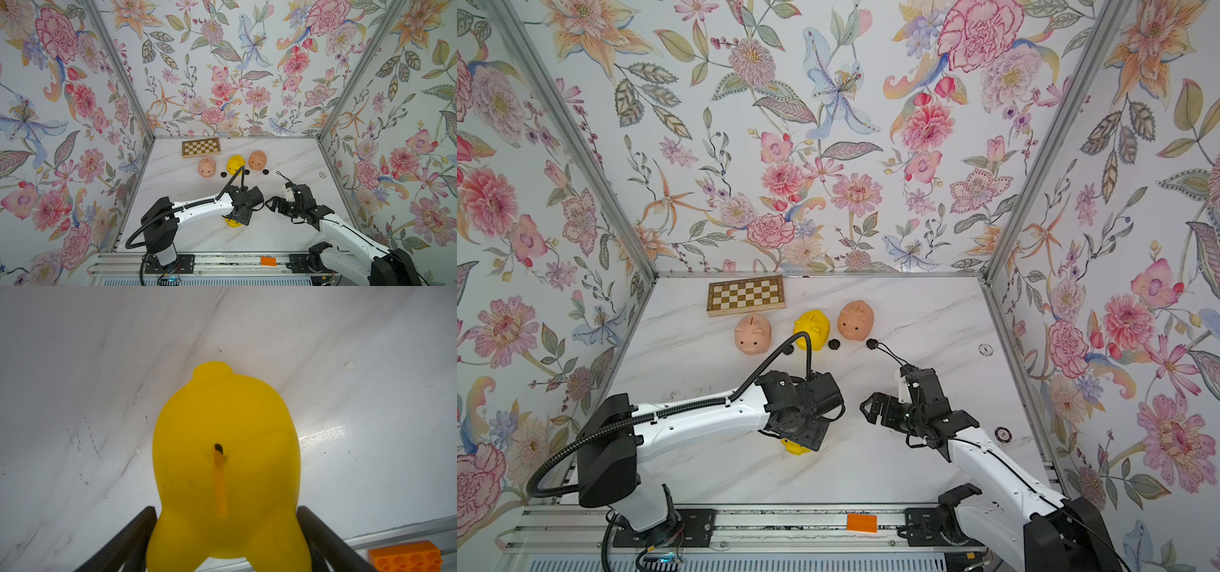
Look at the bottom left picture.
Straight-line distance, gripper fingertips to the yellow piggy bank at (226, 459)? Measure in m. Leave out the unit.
0.041
